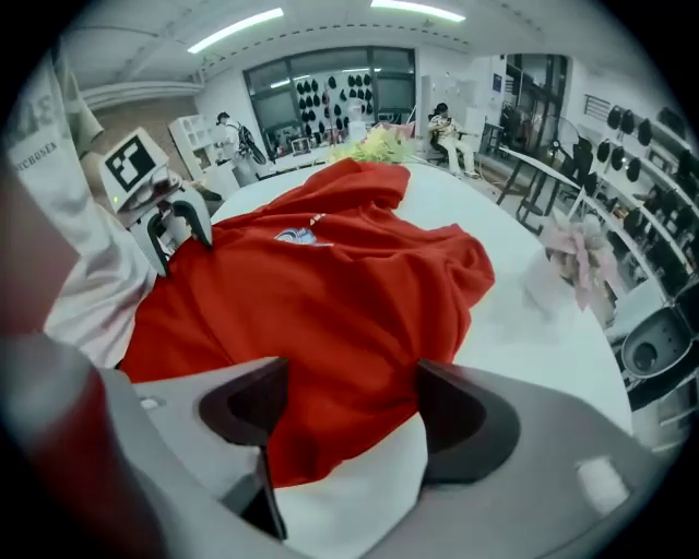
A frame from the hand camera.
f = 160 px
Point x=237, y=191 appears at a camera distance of 18.1 in.
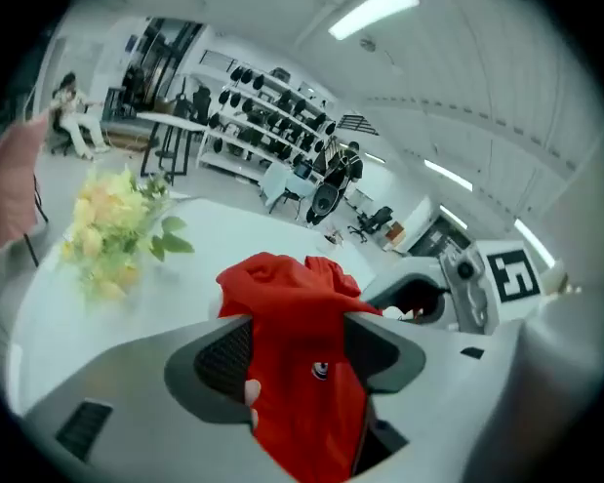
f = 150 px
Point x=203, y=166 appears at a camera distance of 85.0 in.
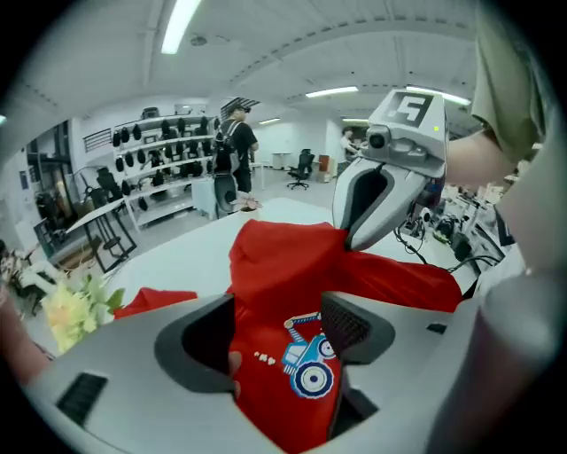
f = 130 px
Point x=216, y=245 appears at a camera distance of 12.0 in.
